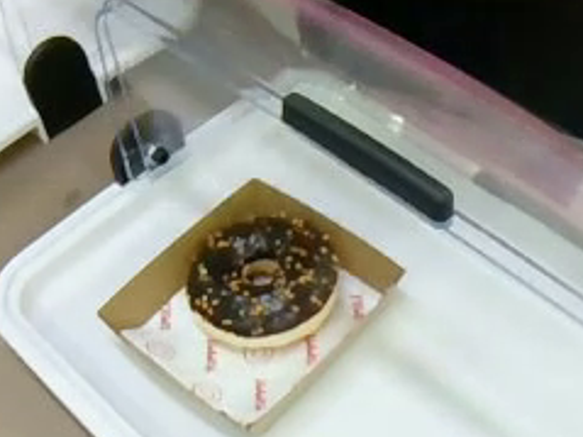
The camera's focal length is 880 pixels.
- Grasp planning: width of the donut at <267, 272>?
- 3.6 in
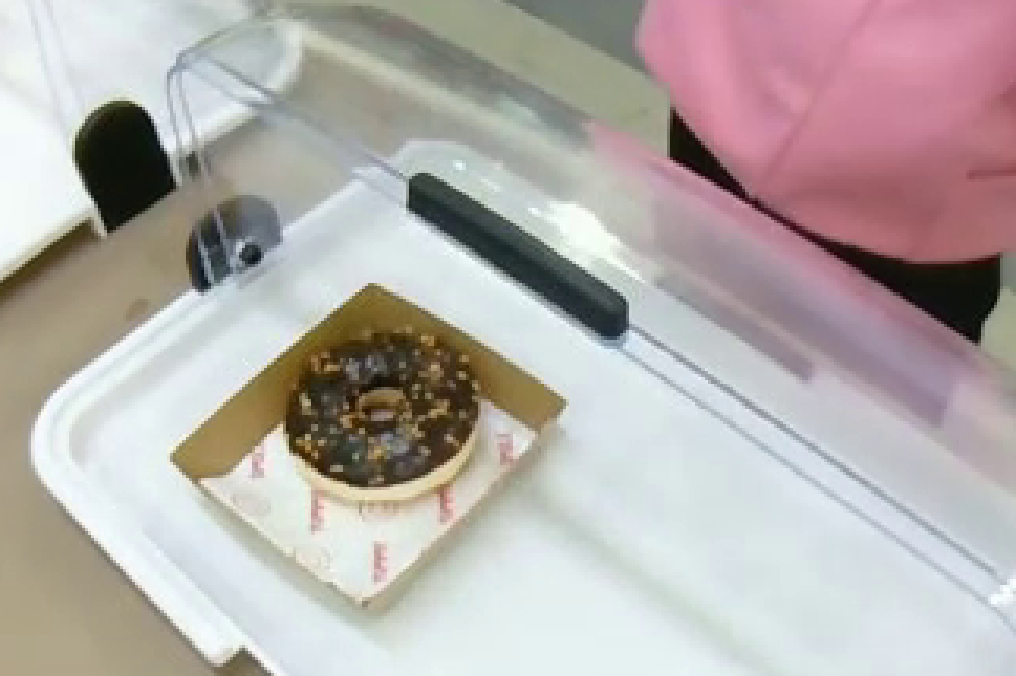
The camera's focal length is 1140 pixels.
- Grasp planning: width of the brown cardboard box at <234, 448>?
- 5.4 in
